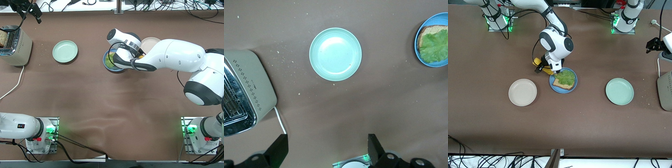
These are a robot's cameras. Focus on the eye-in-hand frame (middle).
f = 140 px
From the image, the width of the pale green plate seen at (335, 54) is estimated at 0.199 m.
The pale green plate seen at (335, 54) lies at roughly 0.526 m from the camera.
